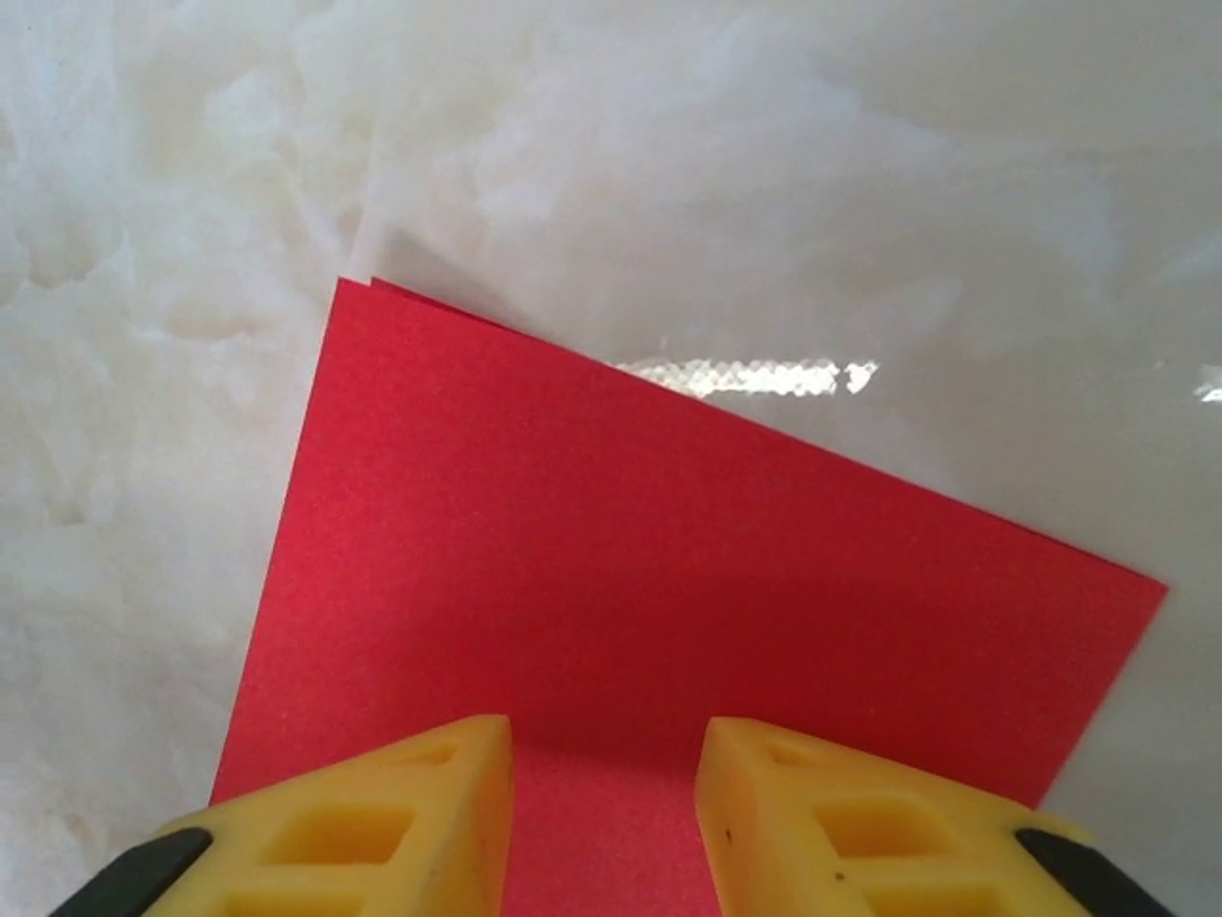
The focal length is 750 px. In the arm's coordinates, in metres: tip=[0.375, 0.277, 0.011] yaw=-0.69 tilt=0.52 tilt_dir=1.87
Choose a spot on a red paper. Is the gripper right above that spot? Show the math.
Red paper: pixel (537, 535)
Going straight down, the gripper lands at: (620, 746)
Error right in the picture ≈ -0.011 m
Error up in the picture ≈ 0.026 m
Picture right, in the arm's axes = (cos(yaw), sin(yaw)) = (cos(-0.69), sin(-0.69)) = (0.771, -0.637)
Picture up, in the arm's axes = (-sin(yaw), cos(yaw)) = (0.637, 0.771)
Move = error right · picture right + error up · picture up = -0.011 · (0.771, -0.637) + 0.026 · (0.637, 0.771) = (0.008, 0.027) m
Target = tip + move = (0.375, 0.277) + (0.008, 0.027) = (0.383, 0.304) m
Distance to move = √(0.008² + 0.027²) = 0.028 m
Lined up (within 0.02 m)? 0.028 ≥ 0.02, so no
